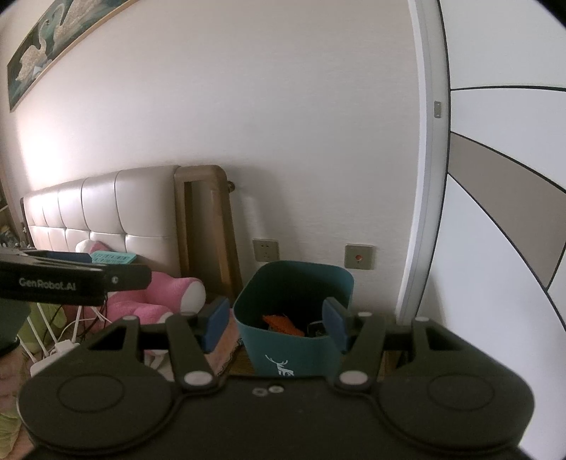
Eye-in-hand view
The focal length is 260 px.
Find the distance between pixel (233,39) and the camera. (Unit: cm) I'd estimate 54.0 cm.
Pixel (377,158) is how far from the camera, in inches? I'd say 24.1 in.
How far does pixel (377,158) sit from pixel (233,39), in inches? I'd say 19.4 in.
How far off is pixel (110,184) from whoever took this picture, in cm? The depth is 76.5 cm.
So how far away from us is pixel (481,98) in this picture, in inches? Depth: 11.1 in.
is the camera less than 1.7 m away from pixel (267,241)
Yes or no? Yes
